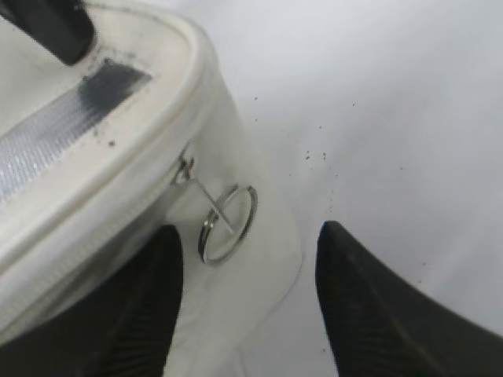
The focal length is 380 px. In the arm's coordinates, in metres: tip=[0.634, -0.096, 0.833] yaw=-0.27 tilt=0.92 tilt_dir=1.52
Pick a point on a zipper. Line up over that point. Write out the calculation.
Zipper: at (185, 170)
Going straight down, the gripper lands at: (296, 300)
Error right in the image ≈ -0.008 m
Error up in the image ≈ 0.015 m
Image right, in the arm's axes = (cos(yaw), sin(yaw)) = (cos(-0.27), sin(-0.27)) = (0.964, -0.267)
Image up, in the arm's axes = (-sin(yaw), cos(yaw)) = (0.267, 0.964)
Move = error right × image right + error up × image up = -0.008 × (0.964, -0.267) + 0.015 × (0.267, 0.964) = (-0.004, 0.017) m
Target = tip + move = (0.634, -0.096) + (-0.004, 0.017) = (0.630, -0.079) m
Length of the move = √((-0.004)² + 0.017²) = 0.017 m
Already lined up (within 0.02 m)? 0.017 < 0.02, so yes
